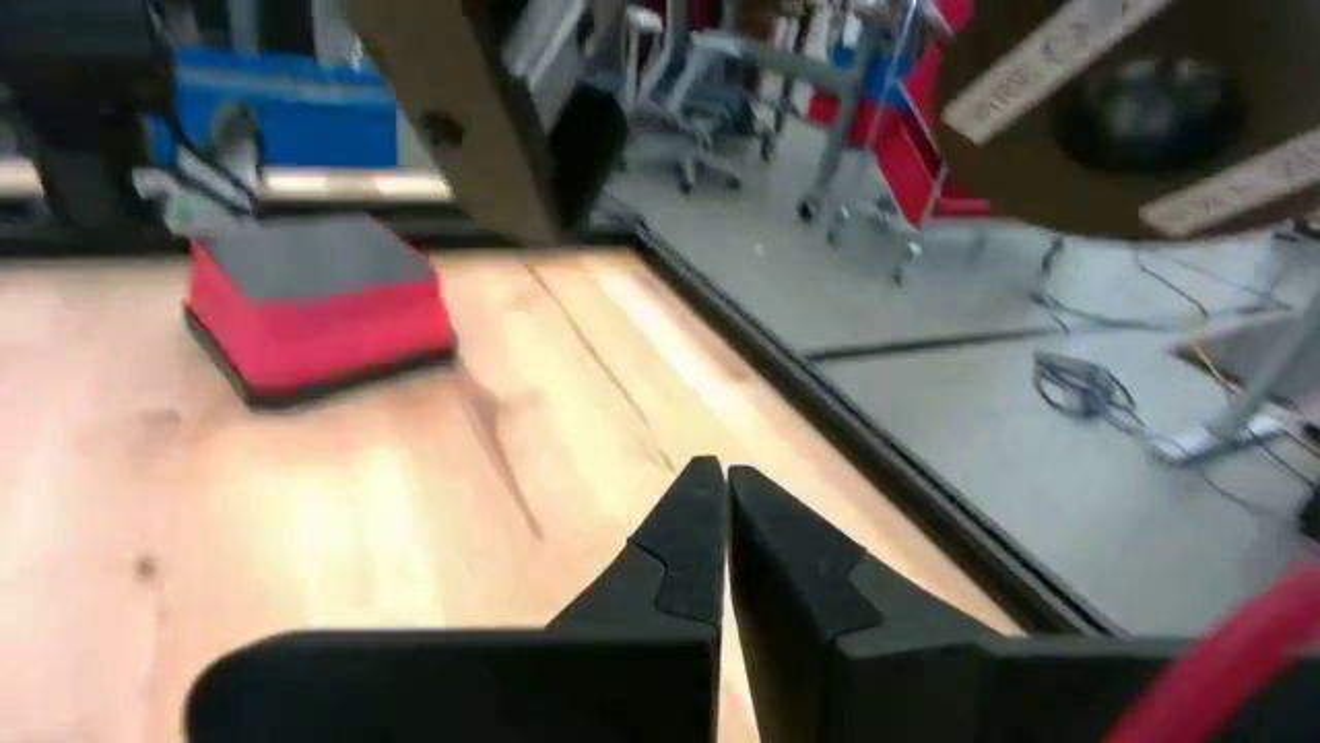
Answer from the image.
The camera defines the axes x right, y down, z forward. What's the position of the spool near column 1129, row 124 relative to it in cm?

7.4, -4.0, 10.6

